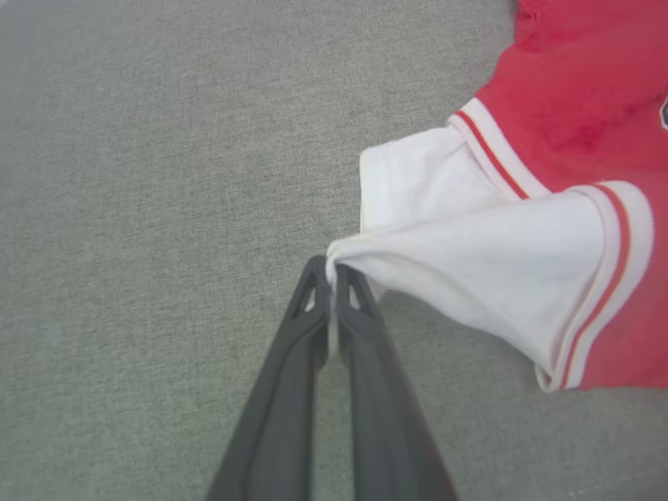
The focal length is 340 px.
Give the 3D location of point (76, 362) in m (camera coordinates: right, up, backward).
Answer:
(-0.113, -0.049, -0.152)

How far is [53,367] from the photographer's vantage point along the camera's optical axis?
0.153 m

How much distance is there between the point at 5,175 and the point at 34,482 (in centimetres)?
16.7

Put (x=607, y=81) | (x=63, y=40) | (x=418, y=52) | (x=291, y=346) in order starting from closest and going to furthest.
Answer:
(x=291, y=346), (x=607, y=81), (x=418, y=52), (x=63, y=40)

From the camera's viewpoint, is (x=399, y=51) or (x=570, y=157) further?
(x=399, y=51)

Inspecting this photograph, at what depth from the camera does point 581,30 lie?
0.154m

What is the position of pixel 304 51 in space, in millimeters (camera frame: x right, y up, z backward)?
(-18, 119, -199)

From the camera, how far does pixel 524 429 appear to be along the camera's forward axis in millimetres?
125

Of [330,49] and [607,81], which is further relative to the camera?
[330,49]

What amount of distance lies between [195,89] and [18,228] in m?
0.121

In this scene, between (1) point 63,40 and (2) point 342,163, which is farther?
(1) point 63,40

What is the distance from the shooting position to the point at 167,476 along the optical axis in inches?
5.35

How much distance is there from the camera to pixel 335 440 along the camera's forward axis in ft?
0.430

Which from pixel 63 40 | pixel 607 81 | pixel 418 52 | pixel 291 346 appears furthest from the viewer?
pixel 63 40

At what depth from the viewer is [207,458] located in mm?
136

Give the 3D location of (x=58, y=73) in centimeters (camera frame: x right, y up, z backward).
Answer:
(-19.4, 12.4, -23.4)

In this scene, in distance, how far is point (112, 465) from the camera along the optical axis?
0.139 metres

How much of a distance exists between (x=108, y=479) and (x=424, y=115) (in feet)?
0.700

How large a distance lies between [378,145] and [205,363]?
0.127 metres

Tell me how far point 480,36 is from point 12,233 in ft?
0.911

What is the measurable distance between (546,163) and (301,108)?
4.87 inches

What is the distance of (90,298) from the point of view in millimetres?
160

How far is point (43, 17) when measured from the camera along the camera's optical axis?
28.7cm
